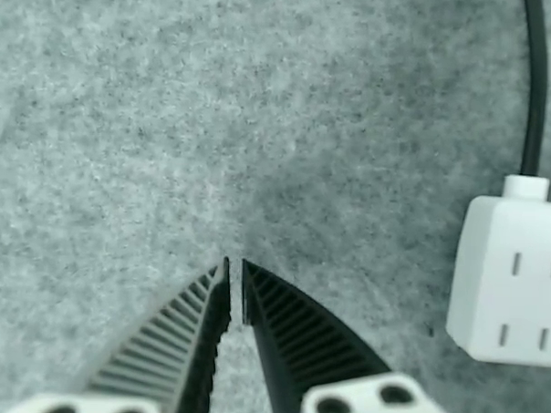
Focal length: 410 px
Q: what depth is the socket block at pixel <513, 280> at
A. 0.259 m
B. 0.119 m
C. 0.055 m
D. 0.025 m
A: B
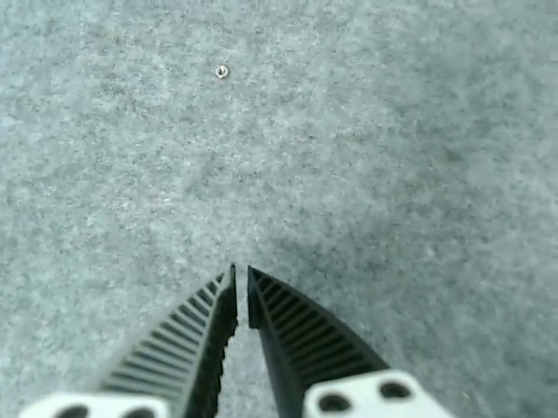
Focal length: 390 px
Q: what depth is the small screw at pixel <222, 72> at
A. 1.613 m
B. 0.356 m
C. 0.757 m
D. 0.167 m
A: D
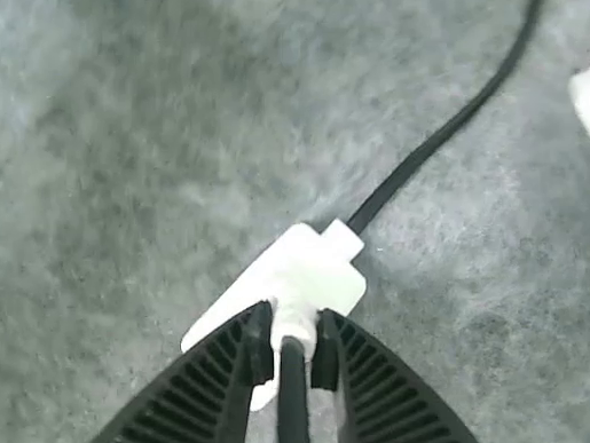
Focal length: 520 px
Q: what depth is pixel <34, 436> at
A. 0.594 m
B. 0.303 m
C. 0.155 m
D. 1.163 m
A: C
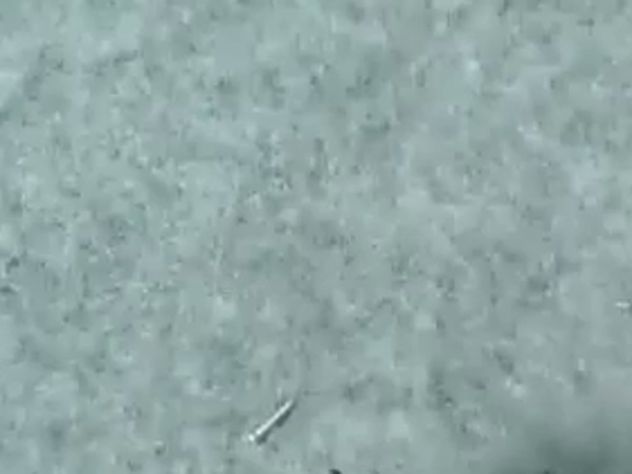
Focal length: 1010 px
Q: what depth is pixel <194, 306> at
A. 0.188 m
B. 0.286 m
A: A
